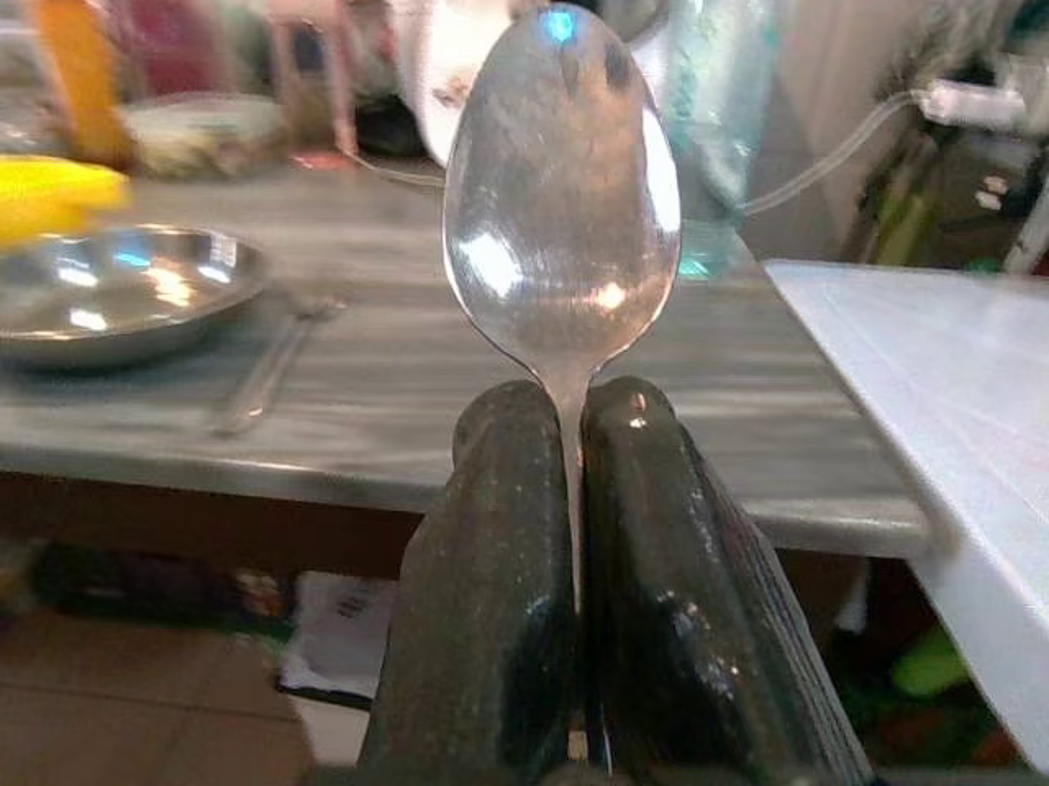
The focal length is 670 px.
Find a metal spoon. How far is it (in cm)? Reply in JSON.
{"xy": [564, 197], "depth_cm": 11.1}
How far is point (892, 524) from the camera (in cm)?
24.4
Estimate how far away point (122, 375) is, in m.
0.304
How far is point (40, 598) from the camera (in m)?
0.961
